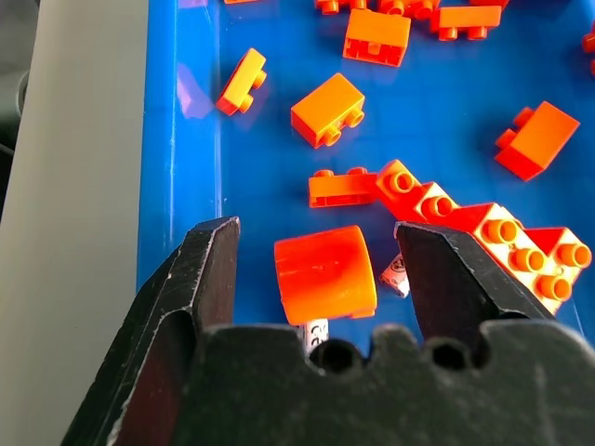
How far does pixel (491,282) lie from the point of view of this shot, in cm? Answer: 6.7 centimeters
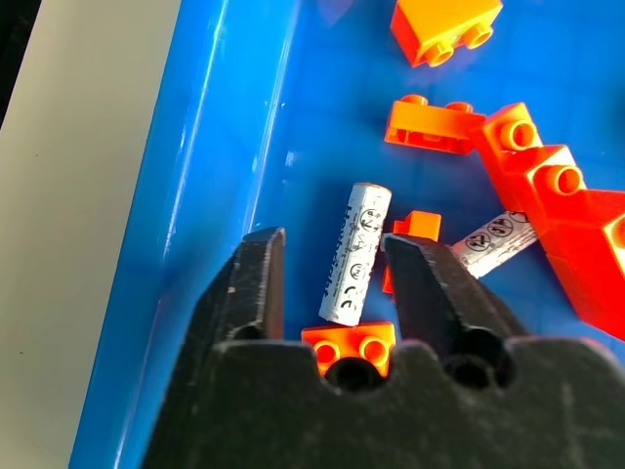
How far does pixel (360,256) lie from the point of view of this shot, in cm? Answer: 12.5 centimeters
